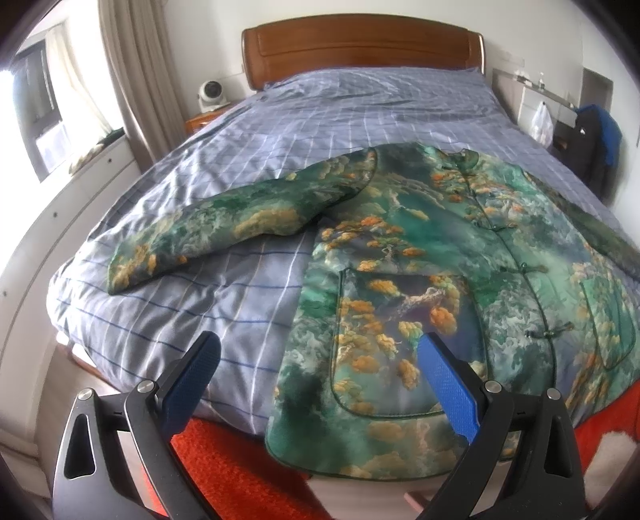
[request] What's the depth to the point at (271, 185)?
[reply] 16.7 inches
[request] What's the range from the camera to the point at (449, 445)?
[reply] 5.7 inches
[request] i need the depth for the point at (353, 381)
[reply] 7.3 inches
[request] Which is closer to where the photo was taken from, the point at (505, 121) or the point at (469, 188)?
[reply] the point at (469, 188)
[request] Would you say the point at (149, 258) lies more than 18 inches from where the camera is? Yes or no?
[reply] no
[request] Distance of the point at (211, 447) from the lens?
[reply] 7.6 inches
